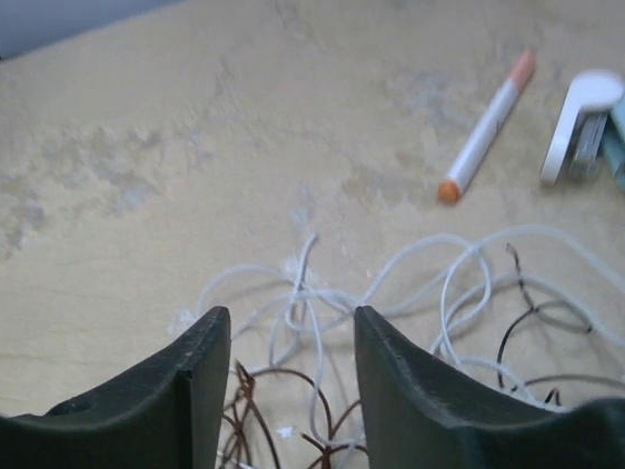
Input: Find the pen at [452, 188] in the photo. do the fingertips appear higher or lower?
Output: In the photo, the fingertips appear lower than the pen at [452, 188].
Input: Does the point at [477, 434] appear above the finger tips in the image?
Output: No.
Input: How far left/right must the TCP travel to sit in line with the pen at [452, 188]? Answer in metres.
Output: Probably 0.087 metres right.
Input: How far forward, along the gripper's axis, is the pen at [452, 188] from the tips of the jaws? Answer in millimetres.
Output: The pen at [452, 188]: 116 millimetres.
